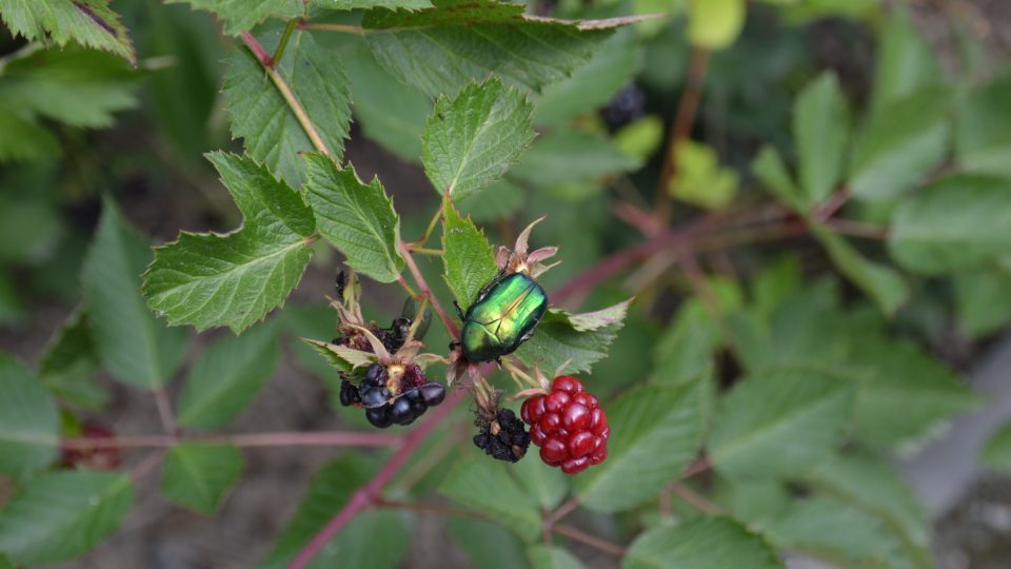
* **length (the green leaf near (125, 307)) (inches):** 1.7
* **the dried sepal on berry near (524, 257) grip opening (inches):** 0.4
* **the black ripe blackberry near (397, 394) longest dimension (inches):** 0.6
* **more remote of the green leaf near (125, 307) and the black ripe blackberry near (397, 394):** green leaf
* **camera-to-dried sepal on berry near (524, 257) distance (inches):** 8.0
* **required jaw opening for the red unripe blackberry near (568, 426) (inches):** 0.6
